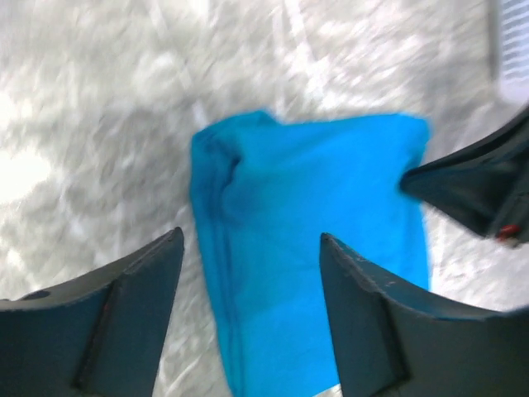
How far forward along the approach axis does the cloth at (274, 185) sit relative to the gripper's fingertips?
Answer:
Something like 6.9 cm.
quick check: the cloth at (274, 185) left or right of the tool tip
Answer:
right
